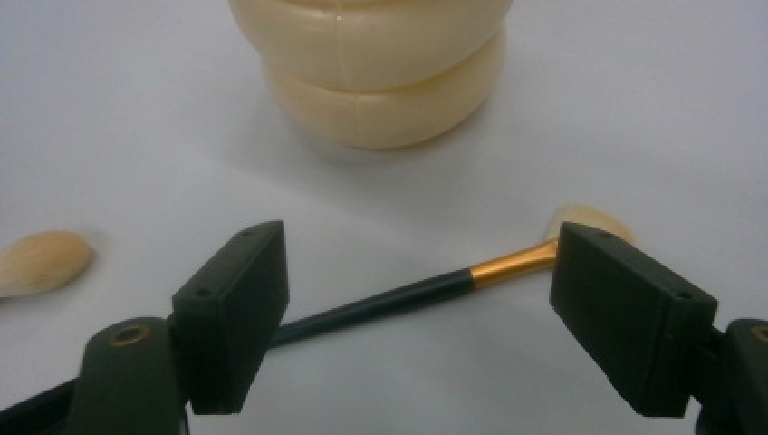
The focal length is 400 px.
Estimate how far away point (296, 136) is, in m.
0.18
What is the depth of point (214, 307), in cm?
6.4
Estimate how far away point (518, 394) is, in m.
0.12
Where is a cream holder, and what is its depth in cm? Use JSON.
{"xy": [383, 67], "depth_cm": 12.3}
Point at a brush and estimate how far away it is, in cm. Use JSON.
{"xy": [46, 258], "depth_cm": 14.4}
